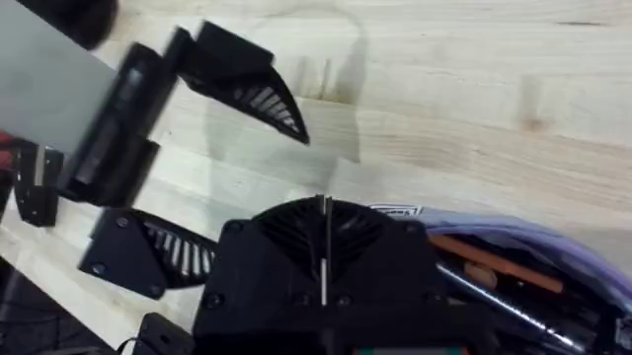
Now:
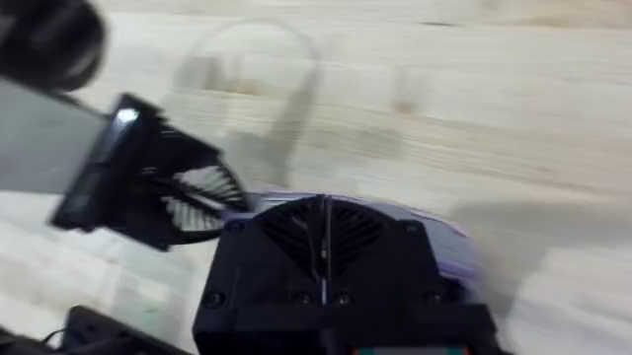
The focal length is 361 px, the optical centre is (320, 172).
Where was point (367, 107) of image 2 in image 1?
[483, 122]
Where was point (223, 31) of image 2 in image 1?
[312, 33]
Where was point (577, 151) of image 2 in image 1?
out of view
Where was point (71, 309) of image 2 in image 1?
[145, 316]
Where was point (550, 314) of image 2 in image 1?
out of view
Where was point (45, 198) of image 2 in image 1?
hidden
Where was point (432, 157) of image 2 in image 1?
[569, 185]
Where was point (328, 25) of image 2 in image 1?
[435, 26]
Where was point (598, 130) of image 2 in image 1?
out of view
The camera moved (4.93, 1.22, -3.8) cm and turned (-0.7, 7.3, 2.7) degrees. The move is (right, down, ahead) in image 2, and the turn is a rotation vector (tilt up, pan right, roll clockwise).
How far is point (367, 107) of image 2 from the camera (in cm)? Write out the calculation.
Match in image 1: (483, 122)
Lens distortion: small
Without the rotation = (483, 122) rotated by (0.7, -7.3, -2.7) degrees = (428, 114)
Shift in x = 428 - 367 = 61 px
Pixels from centre = 428 - 320 = 108 px
Depth = (focal length × move right - pixels from centre × move ahead) / shift = (361 × 4.93 - 108 × (-3.8)) / 61 = (1779.73 - (-410.4)) / 61 = 2190.13 / 61 = 35.9 cm
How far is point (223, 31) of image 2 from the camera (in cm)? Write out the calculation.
Match in image 1: (312, 33)
Lens distortion: small
Without the rotation = (312, 33) rotated by (0.7, -7.3, -2.7) degrees = (259, 28)
Shift in x = 259 - 223 = 36 px
Pixels from centre = 259 - 320 = -61 px
Depth = (focal length × move right - pixels from centre × move ahead) / shift = (361 × 4.93 - (-61) × (-3.8)) / 36 = (1779.73 - 231.8) / 36 = 1547.93 / 36 = 43.0 cm
